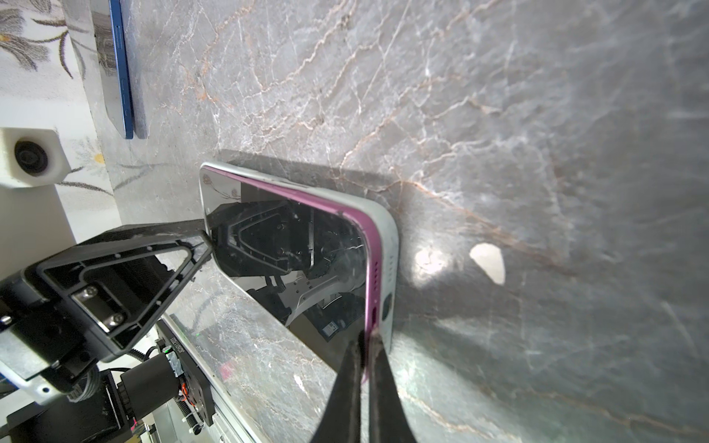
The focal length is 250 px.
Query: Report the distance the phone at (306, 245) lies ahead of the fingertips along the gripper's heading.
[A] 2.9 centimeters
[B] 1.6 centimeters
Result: [A] 2.9 centimeters
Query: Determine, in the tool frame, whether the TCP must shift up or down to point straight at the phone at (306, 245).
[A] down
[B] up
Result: [B] up
